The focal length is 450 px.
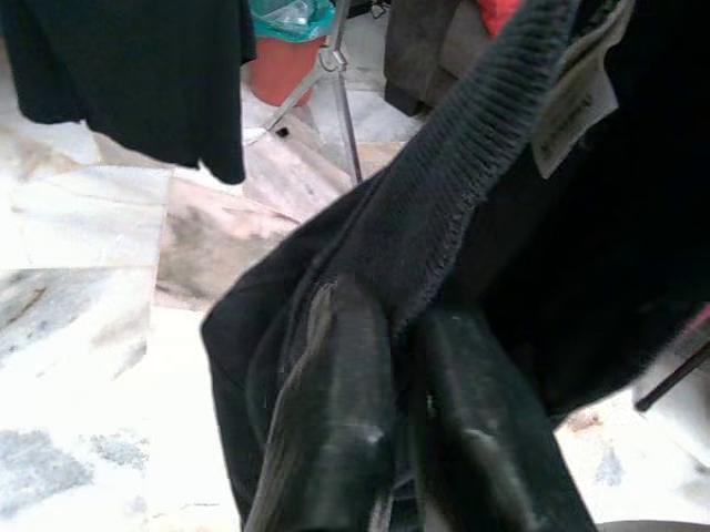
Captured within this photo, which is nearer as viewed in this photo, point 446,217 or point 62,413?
point 446,217

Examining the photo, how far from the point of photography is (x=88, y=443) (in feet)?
2.286

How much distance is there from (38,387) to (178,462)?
0.264 m

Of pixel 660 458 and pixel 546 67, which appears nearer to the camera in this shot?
pixel 546 67

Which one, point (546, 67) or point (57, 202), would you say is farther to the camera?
point (57, 202)

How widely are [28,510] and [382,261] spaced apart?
0.797 m

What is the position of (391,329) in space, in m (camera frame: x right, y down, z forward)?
(0.005, 0.011, 0.074)

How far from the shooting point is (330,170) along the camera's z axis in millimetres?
1231

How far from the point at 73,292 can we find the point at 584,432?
103.8cm

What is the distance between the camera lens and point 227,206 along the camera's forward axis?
106.1cm

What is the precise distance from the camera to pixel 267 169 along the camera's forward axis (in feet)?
3.851

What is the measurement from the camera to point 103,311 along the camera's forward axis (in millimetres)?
833

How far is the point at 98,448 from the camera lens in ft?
2.287

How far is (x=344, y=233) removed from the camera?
0.121 meters

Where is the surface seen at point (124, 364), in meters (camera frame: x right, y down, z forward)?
(-0.411, 0.176, 0.785)

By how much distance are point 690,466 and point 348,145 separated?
3.304 ft

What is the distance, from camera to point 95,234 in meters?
0.929

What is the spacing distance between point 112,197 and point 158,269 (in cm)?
22.9

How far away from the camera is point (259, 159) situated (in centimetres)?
118.9

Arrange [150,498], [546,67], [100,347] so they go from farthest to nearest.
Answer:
[100,347] → [150,498] → [546,67]

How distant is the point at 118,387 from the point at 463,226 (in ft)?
2.748

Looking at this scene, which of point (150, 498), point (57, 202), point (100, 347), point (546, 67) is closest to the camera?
point (546, 67)

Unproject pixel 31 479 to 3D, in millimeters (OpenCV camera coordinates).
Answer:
(-479, 316, 653)
